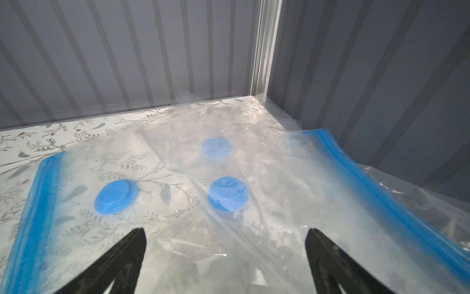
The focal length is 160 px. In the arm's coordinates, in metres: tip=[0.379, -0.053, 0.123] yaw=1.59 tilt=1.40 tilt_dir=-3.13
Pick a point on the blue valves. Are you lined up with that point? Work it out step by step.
Blue valves: pixel (228, 194)
Spot straight below the gripper: below the picture
Error right in the picture ≈ 0.001 m
Error up in the picture ≈ 0.105 m
Picture right, in the arm's axes = (cos(yaw), sin(yaw)) = (cos(1.59), sin(1.59)) = (-0.019, 1.000)
Picture up, in the arm's axes = (-sin(yaw), cos(yaw)) = (-1.000, -0.019)
Move = error right * picture right + error up * picture up = 0.001 * (-0.019, 1.000) + 0.105 * (-1.000, -0.019) = (-0.105, -0.001) m
New position = tip + move = (0.379, -0.053) + (-0.105, -0.001) = (0.274, -0.054) m
Distance to move = sqrt((-0.105)^2 + (-0.001)^2) = 0.105 m
Lined up (within 0.02 m)? 0.105 >= 0.02, so no
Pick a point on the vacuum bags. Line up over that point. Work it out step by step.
Vacuum bags: pixel (253, 229)
Spot straight below the gripper: below the picture
Error right in the picture ≈ 0.035 m
Error up in the picture ≈ 0.064 m
Picture right, in the arm's axes = (cos(yaw), sin(yaw)) = (cos(1.59), sin(1.59)) = (-0.019, 1.000)
Picture up, in the arm's axes = (-sin(yaw), cos(yaw)) = (-1.000, -0.019)
Move = error right * picture right + error up * picture up = 0.035 * (-0.019, 1.000) + 0.064 * (-1.000, -0.019) = (-0.065, 0.034) m
New position = tip + move = (0.379, -0.053) + (-0.065, 0.034) = (0.314, -0.019) m
Distance to move = sqrt((-0.065)^2 + 0.034^2) = 0.073 m
Lined up to begin with (within 0.02 m)? 0.073 >= 0.02, so no
